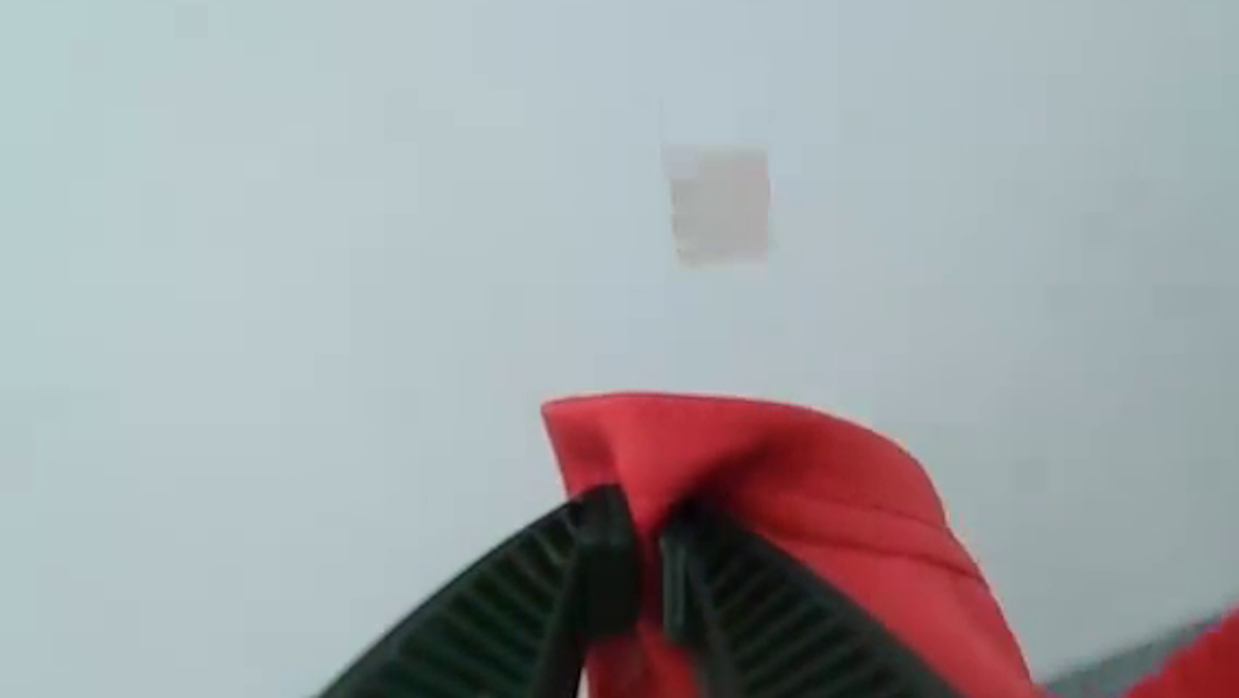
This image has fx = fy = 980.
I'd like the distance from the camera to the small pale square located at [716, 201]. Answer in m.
Somewhere near 0.583 metres.
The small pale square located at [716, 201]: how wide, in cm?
Around 6.2 centimetres across.
